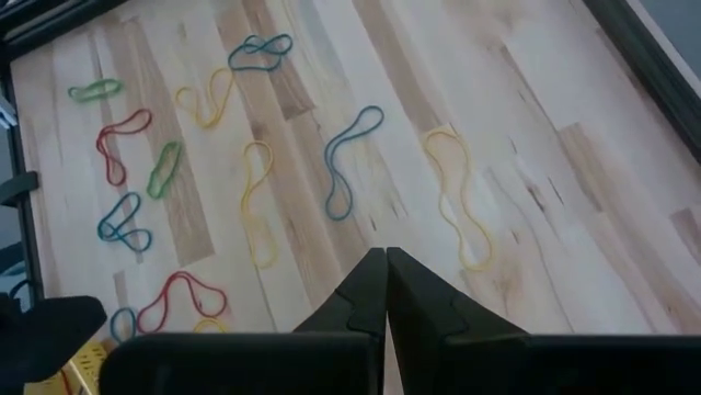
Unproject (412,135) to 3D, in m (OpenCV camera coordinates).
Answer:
(0.067, -0.072, 0.394)

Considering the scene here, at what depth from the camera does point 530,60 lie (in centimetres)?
38.6

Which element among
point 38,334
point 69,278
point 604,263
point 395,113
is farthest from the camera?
point 69,278

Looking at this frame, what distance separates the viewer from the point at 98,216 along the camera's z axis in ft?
1.466

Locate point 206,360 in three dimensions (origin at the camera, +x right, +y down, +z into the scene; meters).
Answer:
(-0.015, 0.016, 0.036)

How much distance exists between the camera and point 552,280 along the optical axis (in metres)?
0.339

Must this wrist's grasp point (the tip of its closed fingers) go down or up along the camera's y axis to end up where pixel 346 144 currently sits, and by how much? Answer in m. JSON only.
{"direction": "up", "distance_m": 0.082}

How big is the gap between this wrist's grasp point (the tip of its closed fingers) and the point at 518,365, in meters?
0.072

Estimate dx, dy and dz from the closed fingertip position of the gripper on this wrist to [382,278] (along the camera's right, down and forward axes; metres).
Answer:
(-0.003, -0.001, -0.027)

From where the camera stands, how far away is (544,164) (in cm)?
36.1

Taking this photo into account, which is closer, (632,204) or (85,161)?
(632,204)

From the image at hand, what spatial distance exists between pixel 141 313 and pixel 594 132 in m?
0.533

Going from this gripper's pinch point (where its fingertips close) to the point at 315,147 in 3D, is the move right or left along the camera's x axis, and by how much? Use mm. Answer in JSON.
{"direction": "left", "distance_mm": 52}

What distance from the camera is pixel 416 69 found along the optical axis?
0.409m

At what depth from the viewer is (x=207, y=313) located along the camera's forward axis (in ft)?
1.296

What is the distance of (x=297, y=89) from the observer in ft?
1.417

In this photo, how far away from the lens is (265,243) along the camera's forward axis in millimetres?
400

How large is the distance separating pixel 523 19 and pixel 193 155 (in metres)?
0.419

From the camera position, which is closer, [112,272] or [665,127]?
[665,127]

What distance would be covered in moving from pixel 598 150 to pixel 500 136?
0.313 feet

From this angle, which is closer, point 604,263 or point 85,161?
point 604,263

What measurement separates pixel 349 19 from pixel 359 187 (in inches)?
8.46

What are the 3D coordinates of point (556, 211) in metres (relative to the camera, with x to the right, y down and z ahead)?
(0.204, 0.011, 0.350)

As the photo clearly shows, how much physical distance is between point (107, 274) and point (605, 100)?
0.594m

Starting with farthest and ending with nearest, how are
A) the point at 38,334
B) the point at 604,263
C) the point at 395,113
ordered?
the point at 395,113
the point at 604,263
the point at 38,334

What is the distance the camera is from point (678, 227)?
328 mm

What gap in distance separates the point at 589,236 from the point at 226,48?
1.559 ft
